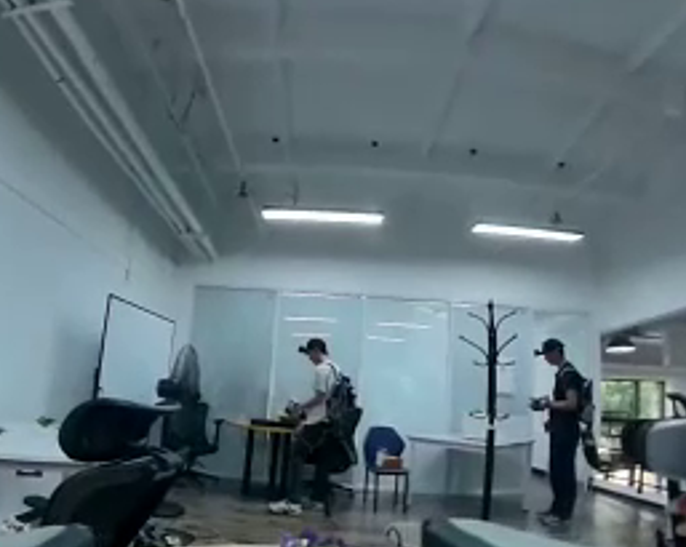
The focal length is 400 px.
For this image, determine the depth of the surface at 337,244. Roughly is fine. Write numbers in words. five hundred twenty-seven centimetres
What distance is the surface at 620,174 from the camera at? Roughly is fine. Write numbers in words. four hundred fifty-two centimetres
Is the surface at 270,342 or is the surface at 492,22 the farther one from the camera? the surface at 270,342
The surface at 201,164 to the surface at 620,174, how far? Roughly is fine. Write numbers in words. four hundred eighty-seven centimetres
